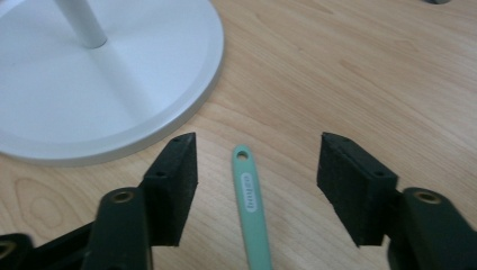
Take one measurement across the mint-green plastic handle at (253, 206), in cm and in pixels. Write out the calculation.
Real size ≈ 1.4 cm
Endpoints: (238, 209), (262, 205)
Size in pixels = √((262 − 238)² + (209 − 205)²) = 24 px
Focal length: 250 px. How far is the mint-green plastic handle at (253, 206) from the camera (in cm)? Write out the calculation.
Depth = focal length × real size / size in pixels = 250 × 1.4 / 24 = 14.6 cm
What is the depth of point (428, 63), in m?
0.21
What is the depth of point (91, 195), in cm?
15.0
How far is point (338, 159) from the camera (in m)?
0.09
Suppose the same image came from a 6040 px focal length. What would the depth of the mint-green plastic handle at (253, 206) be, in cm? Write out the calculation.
Depth = focal length × real size / size in pixels = 6040 × 1.4 / 24 = 352.3 cm
